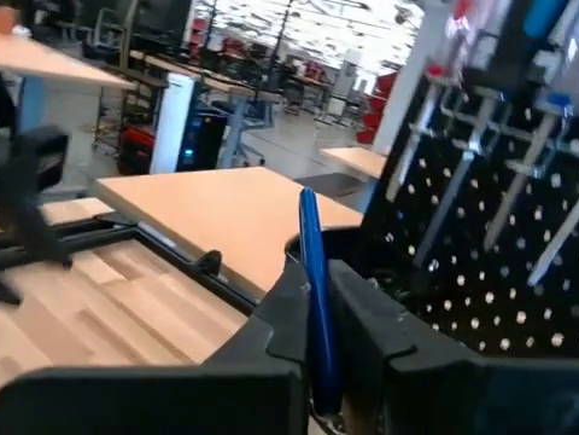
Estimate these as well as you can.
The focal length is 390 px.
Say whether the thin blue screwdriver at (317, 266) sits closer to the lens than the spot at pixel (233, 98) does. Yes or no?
Yes
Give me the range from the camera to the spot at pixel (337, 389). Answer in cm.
About 8.1 cm from the camera.
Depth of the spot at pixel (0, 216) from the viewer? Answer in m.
Around 0.253 m.
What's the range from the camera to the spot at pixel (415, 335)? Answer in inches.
2.7 in, roughly.
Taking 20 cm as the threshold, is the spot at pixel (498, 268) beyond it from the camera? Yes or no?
Yes
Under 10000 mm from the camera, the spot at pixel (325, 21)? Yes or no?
Yes
